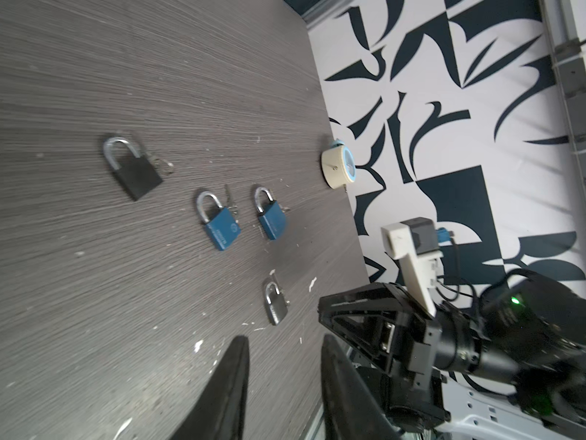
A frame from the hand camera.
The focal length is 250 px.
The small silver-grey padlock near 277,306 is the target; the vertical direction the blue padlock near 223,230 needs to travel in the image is down.
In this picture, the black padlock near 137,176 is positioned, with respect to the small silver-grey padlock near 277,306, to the left.
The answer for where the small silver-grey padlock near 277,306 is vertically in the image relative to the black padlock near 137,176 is down.
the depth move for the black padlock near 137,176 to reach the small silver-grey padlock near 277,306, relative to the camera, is farther
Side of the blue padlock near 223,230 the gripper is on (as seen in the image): right
